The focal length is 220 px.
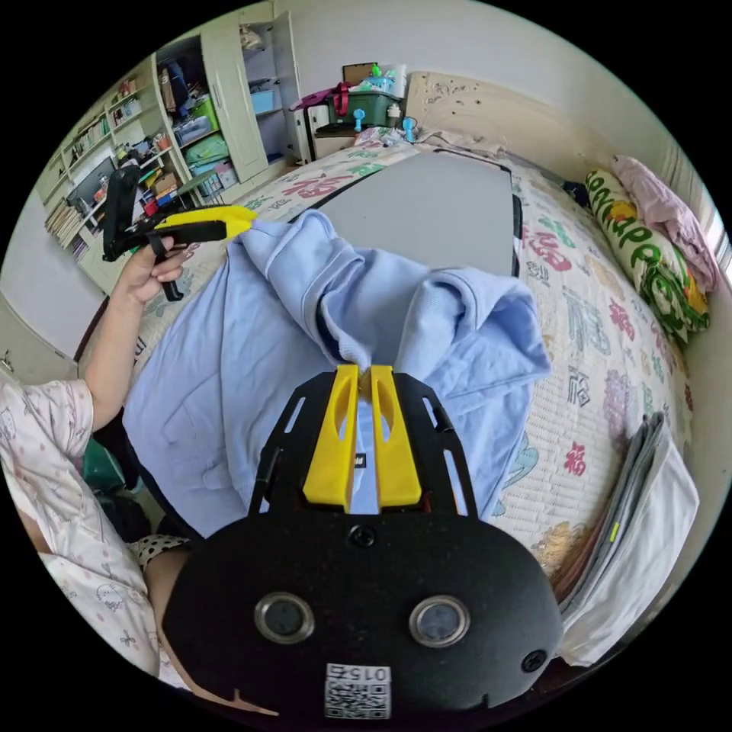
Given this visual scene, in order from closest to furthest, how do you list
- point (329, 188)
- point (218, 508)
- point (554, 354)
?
point (218, 508), point (554, 354), point (329, 188)

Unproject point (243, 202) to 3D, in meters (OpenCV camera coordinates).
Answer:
(-0.527, -0.770, 0.701)

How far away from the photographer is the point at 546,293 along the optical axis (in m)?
0.398

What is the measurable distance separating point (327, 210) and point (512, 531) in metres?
0.879

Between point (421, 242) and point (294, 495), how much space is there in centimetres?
55.6

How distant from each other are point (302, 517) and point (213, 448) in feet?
1.029

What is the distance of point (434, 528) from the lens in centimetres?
4.6

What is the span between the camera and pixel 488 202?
0.567m

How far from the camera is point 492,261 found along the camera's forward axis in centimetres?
42.3

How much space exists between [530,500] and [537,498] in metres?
0.018

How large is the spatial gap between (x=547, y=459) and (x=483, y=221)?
0.658m

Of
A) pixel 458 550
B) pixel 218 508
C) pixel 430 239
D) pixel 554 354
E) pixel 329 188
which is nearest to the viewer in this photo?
pixel 458 550

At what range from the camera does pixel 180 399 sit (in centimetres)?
30.1

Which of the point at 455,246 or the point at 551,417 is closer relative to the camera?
the point at 551,417

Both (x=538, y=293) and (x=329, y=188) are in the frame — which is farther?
(x=329, y=188)

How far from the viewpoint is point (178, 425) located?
27.9 cm

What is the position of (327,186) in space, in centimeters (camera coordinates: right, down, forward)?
(-13.2, -74.5, 66.3)

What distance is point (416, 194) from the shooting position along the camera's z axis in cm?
58.2

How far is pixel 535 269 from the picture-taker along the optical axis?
43.0 cm

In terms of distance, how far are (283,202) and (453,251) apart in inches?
25.70

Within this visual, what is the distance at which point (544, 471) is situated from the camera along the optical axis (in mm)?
264

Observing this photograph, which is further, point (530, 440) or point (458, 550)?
point (530, 440)

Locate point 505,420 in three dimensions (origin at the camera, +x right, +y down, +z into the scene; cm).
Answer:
(23.1, 7.4, 29.4)
